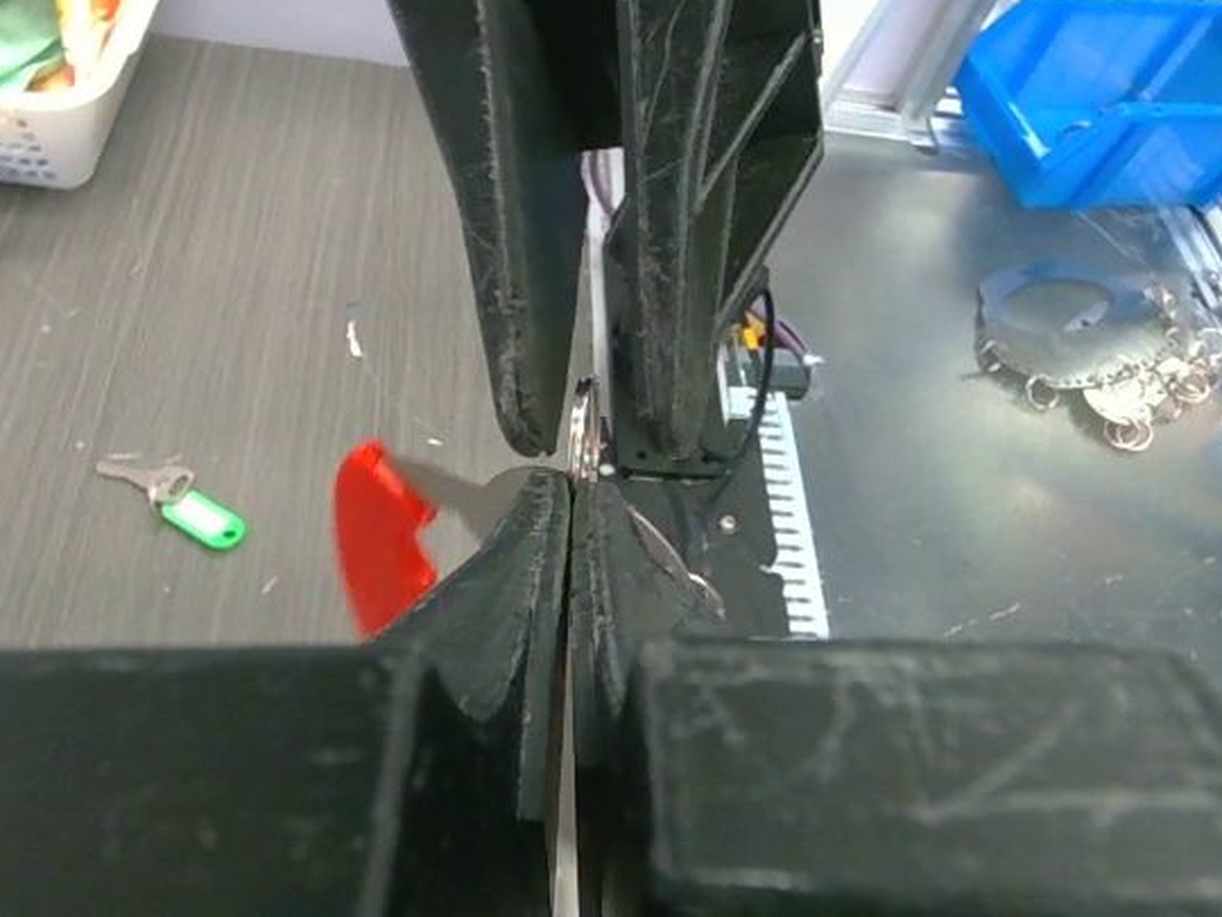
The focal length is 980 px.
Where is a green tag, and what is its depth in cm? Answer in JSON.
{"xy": [218, 530], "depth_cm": 51.5}
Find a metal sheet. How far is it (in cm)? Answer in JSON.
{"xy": [1003, 533], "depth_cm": 60.8}
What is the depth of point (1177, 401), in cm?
70.0
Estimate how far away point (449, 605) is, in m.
0.092
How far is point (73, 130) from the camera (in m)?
0.589
